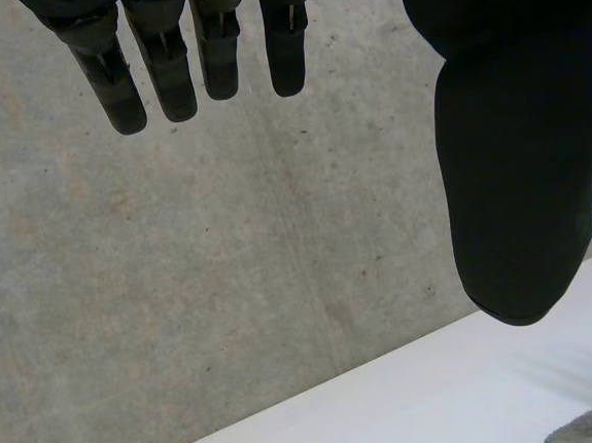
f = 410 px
Between the surface at x=405, y=32 and the surface at x=172, y=263, how far is it, in cm? Return JSON.
Answer:
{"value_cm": 60.3}
Not the pixel distance, the real one: how far is the surface at x=379, y=373 from the surface at x=211, y=266, in cm? Return JSON.
Answer:
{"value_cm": 33.2}
Distance of the surface at x=379, y=373 from the lens, in cm? Return JSON.
Answer:
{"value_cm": 67.4}
Depth reading at the surface at x=120, y=190, in cm? Return JSON.
Answer:
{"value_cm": 63.7}
the depth at the surface at x=211, y=266, in cm? Return JSON.
Answer:
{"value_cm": 66.8}
Between the surface at x=405, y=32 and the surface at x=172, y=263, which is further from where the shot was taken? Return JSON.
Answer:
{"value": "surface at x=405, y=32"}
How much distance separates the camera from the surface at x=133, y=271, in cm? Return JSON.
Answer:
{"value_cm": 63.8}
